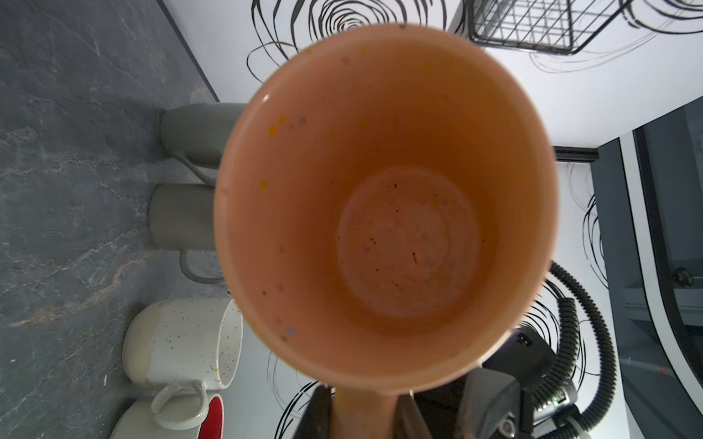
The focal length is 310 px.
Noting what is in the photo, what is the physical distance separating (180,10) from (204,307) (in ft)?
1.229

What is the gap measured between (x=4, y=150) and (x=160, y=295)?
0.728 feet

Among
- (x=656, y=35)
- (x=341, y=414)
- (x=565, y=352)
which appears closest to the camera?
(x=341, y=414)

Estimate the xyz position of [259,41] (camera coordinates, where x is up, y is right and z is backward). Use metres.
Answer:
(0.258, -0.142, -0.484)

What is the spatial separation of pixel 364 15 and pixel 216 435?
534 millimetres

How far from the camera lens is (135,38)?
0.326 meters

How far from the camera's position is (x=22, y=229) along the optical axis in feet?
0.684

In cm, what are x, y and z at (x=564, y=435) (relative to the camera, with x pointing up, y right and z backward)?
(-13.8, 14.5, -20.1)

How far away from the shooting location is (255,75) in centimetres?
55.7

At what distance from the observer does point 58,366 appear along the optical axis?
0.774 ft

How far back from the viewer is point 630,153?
175.6 cm

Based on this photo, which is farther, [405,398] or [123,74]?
[123,74]

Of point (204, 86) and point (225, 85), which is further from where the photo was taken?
point (225, 85)

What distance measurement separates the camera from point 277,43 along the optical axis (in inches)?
19.30

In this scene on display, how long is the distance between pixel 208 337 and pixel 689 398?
2.248 metres

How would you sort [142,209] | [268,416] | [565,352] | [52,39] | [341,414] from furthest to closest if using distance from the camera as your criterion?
1. [268,416]
2. [142,209]
3. [52,39]
4. [565,352]
5. [341,414]

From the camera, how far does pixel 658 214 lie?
1640 mm

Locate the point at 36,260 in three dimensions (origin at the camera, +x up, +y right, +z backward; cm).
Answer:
(-2.7, -21.7, -21.8)

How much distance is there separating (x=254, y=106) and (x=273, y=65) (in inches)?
20.83

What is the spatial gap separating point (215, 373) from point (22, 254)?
0.176 meters

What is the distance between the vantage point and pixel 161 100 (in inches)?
14.91

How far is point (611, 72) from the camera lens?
1.721 feet

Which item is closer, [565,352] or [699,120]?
[565,352]
